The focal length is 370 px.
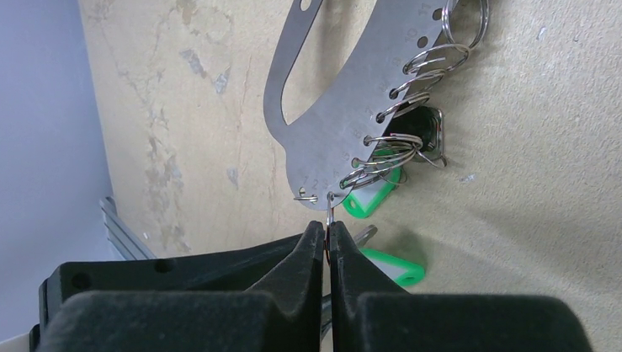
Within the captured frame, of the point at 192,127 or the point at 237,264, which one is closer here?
the point at 237,264

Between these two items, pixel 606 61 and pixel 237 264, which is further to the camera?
pixel 237 264

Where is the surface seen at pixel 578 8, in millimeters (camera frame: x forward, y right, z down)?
(110, 83, -52)

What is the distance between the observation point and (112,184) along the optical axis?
549mm

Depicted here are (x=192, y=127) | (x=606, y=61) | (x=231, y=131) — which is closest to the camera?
(x=606, y=61)

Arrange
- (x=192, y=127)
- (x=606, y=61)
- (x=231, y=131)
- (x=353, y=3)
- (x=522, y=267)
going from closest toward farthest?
(x=606, y=61), (x=522, y=267), (x=353, y=3), (x=231, y=131), (x=192, y=127)

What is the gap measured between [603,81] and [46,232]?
2.167ft

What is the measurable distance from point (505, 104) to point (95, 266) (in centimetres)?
17.9

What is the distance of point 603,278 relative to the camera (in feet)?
0.389

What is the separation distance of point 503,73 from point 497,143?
1.01 inches

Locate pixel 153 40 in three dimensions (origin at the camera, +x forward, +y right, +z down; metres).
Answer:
(0.335, -0.139, -0.119)

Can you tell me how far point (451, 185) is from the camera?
15.4 centimetres

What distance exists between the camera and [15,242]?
1.728ft

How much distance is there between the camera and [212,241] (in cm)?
34.4

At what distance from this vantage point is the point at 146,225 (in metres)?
0.479

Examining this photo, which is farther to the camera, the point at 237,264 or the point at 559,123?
the point at 237,264

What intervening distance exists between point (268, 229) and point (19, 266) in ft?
1.579

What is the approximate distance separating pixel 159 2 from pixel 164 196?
0.194 meters

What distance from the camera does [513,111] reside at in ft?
0.424

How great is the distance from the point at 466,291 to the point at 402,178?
5.9cm

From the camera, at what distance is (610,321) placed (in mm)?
120

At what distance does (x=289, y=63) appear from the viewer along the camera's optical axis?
0.178 m

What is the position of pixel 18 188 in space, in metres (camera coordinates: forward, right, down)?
(0.510, -0.394, 0.017)
